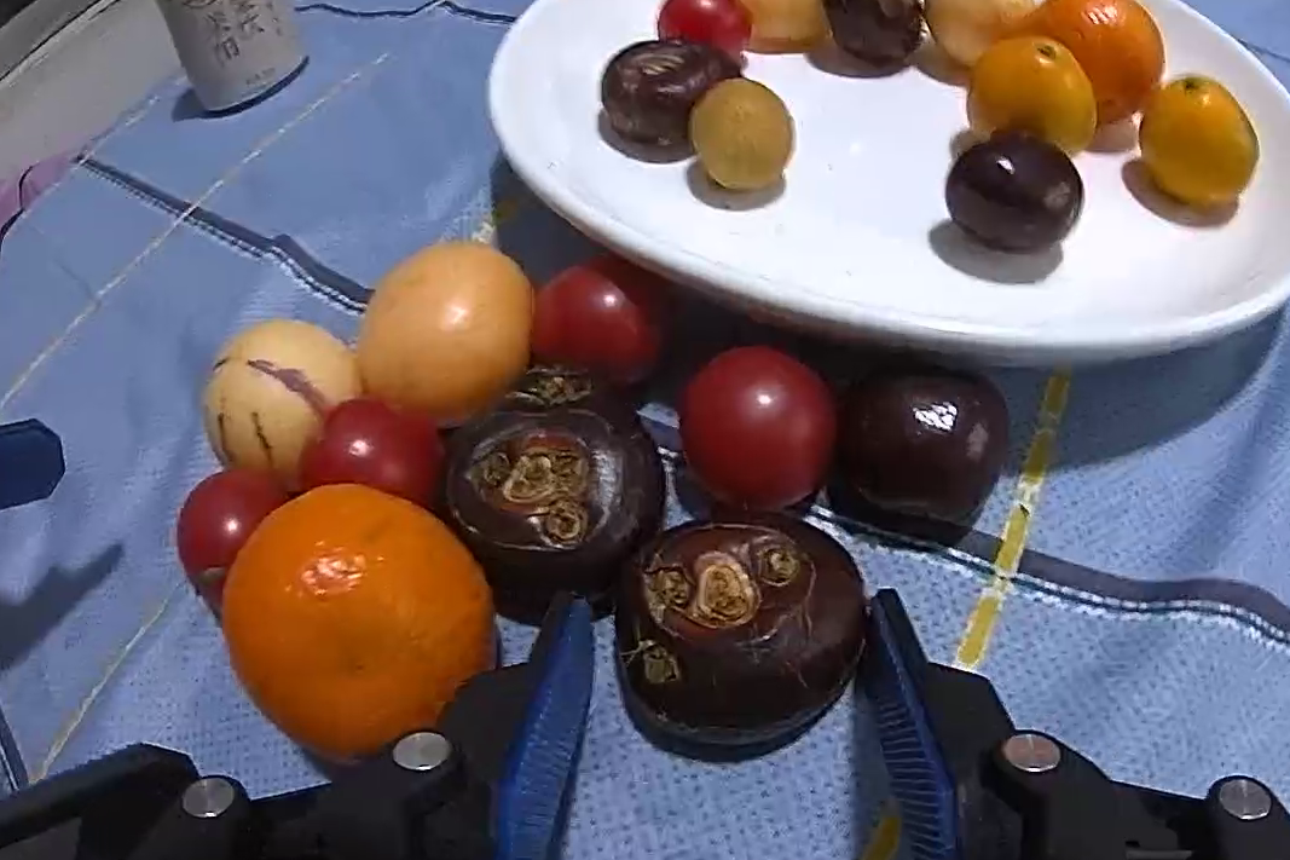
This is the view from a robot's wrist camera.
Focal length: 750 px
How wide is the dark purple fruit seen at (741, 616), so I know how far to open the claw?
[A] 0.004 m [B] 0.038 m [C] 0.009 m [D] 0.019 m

B

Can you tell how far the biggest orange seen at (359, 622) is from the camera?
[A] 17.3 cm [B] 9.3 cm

B

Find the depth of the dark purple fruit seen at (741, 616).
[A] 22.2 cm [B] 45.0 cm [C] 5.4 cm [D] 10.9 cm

D

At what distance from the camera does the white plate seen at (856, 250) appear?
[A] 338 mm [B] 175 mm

B

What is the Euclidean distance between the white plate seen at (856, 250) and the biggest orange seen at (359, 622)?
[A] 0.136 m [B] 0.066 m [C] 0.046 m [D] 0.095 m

A

